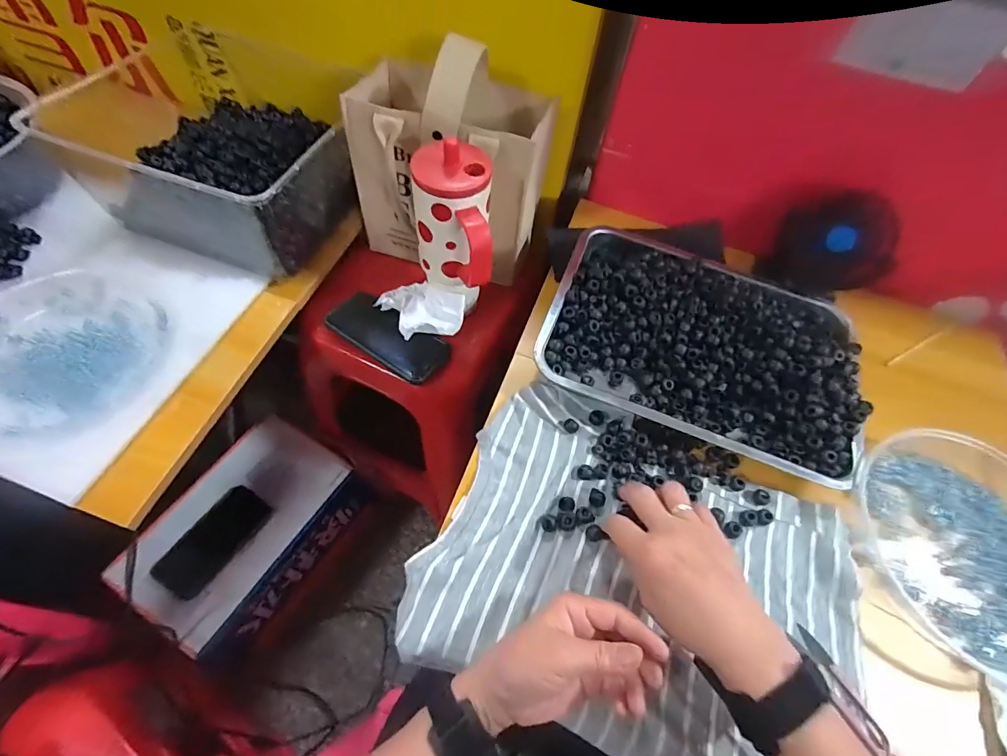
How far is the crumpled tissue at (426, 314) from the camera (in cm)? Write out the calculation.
Edge pixels: (375, 305), (466, 296)
True size parallel to the image plane ≈ 12.2 cm
Size in pixels = sqrt((466 - 375)^2 + (305 - 296)^2) = 91 px
Focal length ≈ 460 px
Distance = focal length * true size / size in pixels = 460 * 12.2 / 91 = 61.7 cm
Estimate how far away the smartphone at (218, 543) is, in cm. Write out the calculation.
Edge pixels: (258, 495), (167, 590)
True size parallel to the image plane ≈ 20.7 cm
Size in pixels = sqrt((258 - 167)^2 + (590 - 495)^2) = 132 px
Distance = focal length * true size / size in pixels = 460 * 20.7 / 132 = 72.1 cm
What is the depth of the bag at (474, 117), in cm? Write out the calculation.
Edge pixels: (449, 34), (509, 284)
True size parallel to the image plane ≈ 33.5 cm
Size in pixels = sqrt((509 - 449)^2 + (284 - 34)^2) = 257 px
Distance = focal length * true size / size in pixels = 460 * 33.5 / 257 = 60.0 cm
